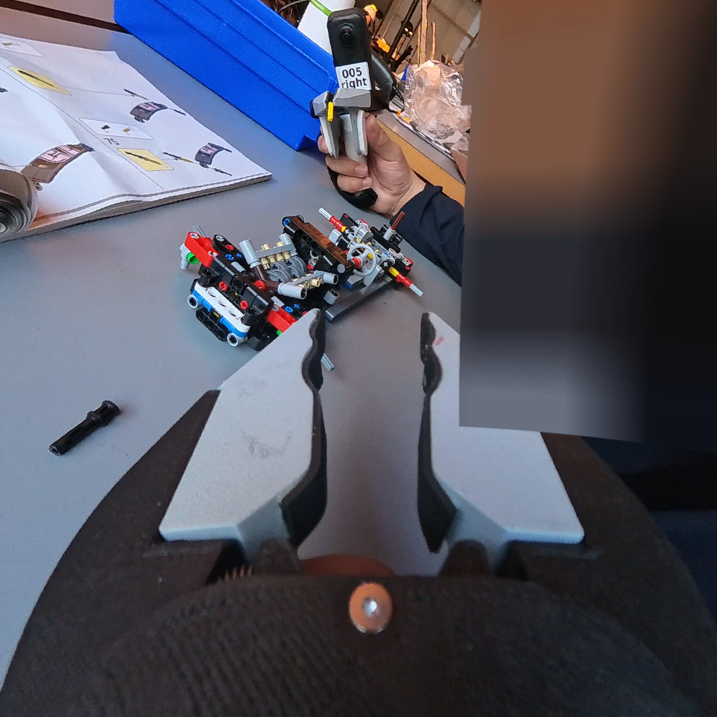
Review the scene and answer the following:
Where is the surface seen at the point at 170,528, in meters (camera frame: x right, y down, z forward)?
(-0.032, 0.029, 0.065)

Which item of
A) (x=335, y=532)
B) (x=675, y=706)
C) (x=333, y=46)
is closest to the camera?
(x=675, y=706)

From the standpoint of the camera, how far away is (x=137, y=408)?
164 millimetres

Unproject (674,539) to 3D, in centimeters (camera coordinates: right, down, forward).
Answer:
(18.5, 10.6, 21.2)

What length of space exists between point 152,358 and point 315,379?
0.114 m

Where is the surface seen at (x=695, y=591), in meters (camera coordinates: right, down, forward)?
(0.054, 0.037, 0.058)

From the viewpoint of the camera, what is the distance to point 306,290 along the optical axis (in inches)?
9.68

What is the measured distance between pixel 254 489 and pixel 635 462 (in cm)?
28.0

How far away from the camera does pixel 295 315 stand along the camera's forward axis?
22.2 centimetres

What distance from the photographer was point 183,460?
3.04 inches

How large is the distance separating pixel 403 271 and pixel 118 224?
23.5cm

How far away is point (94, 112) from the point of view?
11.52 inches

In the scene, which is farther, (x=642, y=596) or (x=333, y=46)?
(x=333, y=46)

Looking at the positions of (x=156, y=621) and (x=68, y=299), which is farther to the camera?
(x=68, y=299)

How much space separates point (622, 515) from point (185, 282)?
0.235 m

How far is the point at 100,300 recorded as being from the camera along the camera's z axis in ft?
0.624

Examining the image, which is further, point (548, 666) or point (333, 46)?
point (333, 46)

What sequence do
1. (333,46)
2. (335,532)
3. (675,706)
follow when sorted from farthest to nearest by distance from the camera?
(333,46) → (335,532) → (675,706)

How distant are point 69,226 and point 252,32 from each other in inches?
14.95

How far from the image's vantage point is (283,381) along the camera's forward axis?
97 mm

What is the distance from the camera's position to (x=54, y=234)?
8.00 inches

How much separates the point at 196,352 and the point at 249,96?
0.439 meters

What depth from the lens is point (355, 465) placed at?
0.665ft
